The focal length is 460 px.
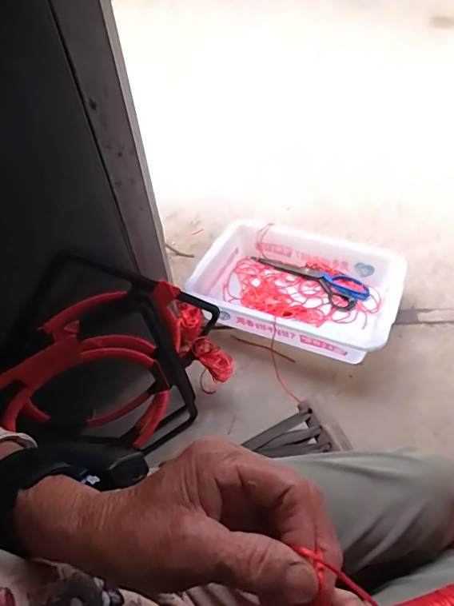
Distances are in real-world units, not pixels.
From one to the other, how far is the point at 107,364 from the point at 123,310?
0.147 meters

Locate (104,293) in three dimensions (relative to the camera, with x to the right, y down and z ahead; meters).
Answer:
(-0.175, -0.014, 0.652)

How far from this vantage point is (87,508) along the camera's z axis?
234 mm

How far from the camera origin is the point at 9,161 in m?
0.460

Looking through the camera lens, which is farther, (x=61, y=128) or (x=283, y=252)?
(x=283, y=252)

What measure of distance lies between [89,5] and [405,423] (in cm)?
82.4

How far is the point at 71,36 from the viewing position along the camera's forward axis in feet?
1.467

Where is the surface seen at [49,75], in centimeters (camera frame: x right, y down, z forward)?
(-15.5, -19.9, 39.8)

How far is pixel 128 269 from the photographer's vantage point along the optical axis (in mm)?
647

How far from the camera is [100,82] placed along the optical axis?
51.3cm

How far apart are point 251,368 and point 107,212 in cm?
49.5

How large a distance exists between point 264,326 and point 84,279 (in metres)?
0.418

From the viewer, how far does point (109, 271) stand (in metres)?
0.631

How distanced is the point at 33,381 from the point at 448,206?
1.109 m

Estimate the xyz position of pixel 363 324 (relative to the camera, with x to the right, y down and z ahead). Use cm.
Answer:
(28.8, 4.5, 96.2)

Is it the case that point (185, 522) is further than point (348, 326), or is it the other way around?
point (348, 326)

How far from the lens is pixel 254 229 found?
109.9 cm

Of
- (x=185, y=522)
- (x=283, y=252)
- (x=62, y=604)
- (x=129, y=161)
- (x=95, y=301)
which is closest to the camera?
(x=185, y=522)

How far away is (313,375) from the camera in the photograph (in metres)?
0.924

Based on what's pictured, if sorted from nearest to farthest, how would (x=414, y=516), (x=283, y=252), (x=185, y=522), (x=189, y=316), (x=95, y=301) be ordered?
(x=185, y=522)
(x=414, y=516)
(x=95, y=301)
(x=189, y=316)
(x=283, y=252)

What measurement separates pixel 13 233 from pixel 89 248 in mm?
89

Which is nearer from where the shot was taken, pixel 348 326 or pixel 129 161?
pixel 129 161

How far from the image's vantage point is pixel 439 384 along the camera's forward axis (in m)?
0.905
